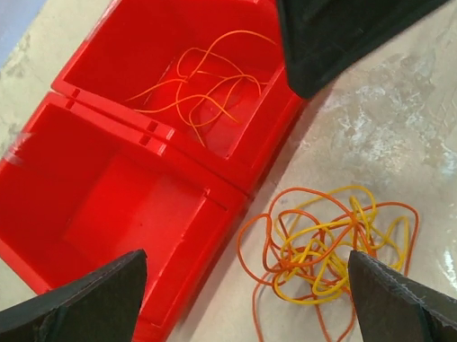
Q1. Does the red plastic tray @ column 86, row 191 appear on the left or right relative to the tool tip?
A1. Left

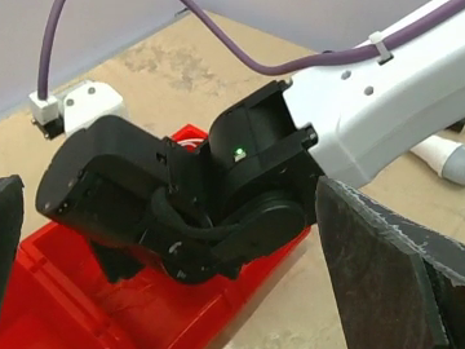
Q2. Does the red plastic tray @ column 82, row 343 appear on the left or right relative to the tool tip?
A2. Left

